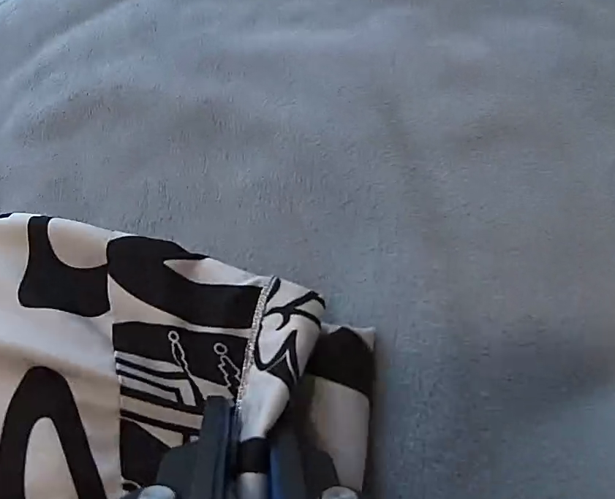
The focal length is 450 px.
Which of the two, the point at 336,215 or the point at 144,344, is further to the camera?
the point at 336,215

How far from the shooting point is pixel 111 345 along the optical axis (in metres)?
0.129

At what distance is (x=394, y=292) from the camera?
0.135 metres

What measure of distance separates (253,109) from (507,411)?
153 mm

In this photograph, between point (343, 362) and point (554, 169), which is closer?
point (343, 362)

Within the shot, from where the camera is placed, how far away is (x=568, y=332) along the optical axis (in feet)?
0.381

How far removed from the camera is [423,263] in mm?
138

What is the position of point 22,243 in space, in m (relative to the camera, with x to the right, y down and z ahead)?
(-0.105, -0.004, 0.143)

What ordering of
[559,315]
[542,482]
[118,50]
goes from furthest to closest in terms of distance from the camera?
[118,50], [559,315], [542,482]

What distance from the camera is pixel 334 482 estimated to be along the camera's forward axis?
7.9cm

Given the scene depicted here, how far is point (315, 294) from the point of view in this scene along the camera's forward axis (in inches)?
5.03

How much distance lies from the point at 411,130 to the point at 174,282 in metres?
0.102

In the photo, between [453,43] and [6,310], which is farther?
[453,43]

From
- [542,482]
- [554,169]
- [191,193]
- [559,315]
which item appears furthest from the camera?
[191,193]

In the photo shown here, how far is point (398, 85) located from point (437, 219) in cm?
6.7

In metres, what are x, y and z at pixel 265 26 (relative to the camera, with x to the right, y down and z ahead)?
(-0.019, -0.119, 0.218)

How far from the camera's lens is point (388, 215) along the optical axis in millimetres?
148

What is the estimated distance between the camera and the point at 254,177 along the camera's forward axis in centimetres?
17.0

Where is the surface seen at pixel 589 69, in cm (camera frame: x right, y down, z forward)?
(12.7, -8.2, 16.0)

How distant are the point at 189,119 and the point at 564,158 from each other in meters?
0.159

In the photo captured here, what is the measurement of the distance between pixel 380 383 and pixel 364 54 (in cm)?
14.3

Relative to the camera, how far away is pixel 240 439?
9.6 cm

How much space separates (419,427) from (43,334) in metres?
0.121
